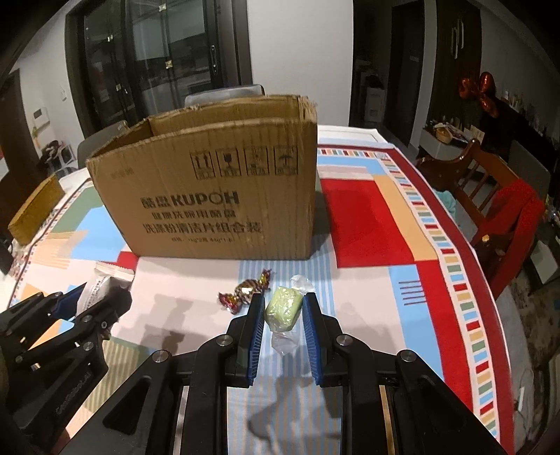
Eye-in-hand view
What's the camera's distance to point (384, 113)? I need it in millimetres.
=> 2716 millimetres
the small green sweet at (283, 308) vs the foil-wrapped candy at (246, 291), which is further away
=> the foil-wrapped candy
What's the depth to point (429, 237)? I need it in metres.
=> 0.253 metres
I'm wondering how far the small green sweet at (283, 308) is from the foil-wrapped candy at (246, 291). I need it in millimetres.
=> 91 millimetres
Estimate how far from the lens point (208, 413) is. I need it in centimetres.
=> 4.0 centimetres
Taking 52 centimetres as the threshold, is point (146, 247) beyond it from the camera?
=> no
